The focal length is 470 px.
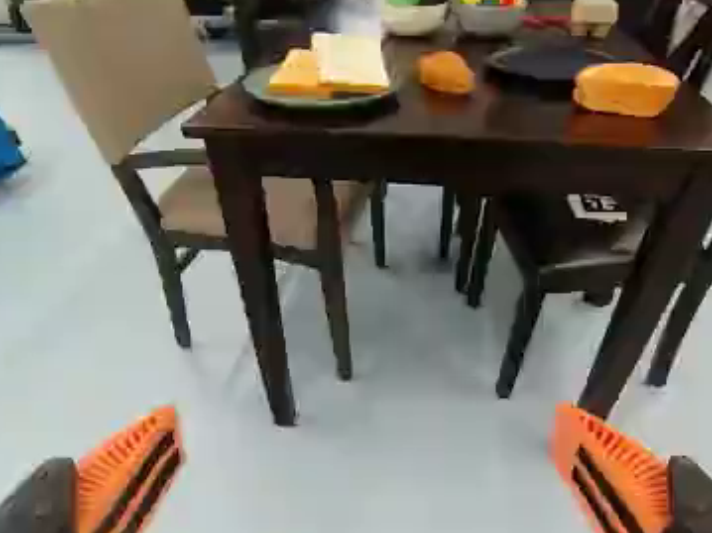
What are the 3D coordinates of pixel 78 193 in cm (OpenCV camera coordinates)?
(-125.7, -32.4, 221.9)

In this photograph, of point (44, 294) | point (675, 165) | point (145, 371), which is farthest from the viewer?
point (44, 294)

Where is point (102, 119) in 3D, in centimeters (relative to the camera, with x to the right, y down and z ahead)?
(-46.8, -26.7, 92.0)

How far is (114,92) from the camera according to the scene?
953mm

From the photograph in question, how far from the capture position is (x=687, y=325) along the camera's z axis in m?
1.01

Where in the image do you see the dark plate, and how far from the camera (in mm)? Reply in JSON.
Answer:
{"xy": [540, 64], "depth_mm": 934}

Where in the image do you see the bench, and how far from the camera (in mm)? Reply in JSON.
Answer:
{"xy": [411, 135], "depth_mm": 664}

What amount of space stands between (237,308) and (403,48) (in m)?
0.87

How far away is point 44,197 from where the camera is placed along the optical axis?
86.44 inches

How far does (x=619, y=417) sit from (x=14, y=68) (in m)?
4.96

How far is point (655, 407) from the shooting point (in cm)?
110.2

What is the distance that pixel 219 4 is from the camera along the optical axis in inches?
159.24

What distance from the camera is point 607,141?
63.8cm

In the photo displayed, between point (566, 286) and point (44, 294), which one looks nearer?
point (566, 286)

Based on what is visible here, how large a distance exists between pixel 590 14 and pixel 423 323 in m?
0.85

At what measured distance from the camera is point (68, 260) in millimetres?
1763

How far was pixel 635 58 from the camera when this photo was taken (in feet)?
3.24

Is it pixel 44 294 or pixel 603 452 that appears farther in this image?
pixel 44 294

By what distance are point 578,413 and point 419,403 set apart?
3.420ft
